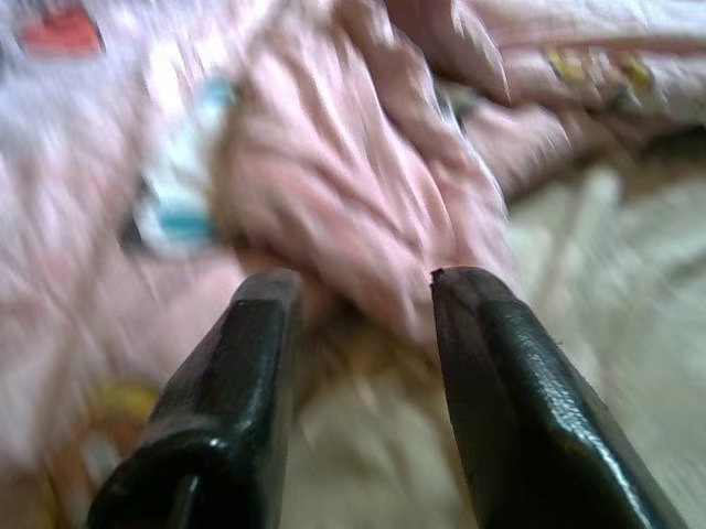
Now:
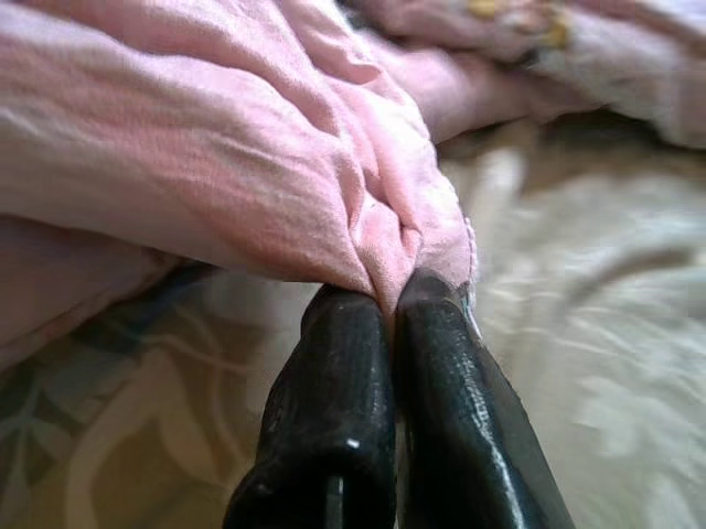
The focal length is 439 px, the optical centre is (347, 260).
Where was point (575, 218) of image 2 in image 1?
[674, 217]
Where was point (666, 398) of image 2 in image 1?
out of view
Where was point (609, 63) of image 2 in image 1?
[692, 91]
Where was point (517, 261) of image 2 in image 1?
[623, 255]
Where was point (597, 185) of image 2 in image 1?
[695, 190]
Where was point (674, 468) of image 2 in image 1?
out of view
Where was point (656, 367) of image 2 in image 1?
out of view
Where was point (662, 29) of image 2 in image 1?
out of view
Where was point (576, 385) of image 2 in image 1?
[682, 339]
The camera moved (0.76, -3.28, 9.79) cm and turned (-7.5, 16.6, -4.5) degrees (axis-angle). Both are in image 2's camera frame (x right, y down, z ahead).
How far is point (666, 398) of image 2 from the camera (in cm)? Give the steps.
In image 1: out of view, so can't triangulate
Depth ≈ 19.7 cm
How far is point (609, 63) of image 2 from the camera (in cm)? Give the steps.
In image 1: (692, 91)
Lens distortion: small
Without the rotation = (692, 91) rotated by (7.5, -16.6, 4.5) degrees = (544, 76)
Parallax in x = 544 - 609 = -65 px
Pixels from centre = 544 - 347 = 197 px
Depth = (focal length · move right - pixels from centre · move ahead) / parallax = (439 · 0.76 - 197 · 9.79) / (-65) = (333.64 - 1928.63) / (-65) = -1594.99 / (-65) = 24.5 cm
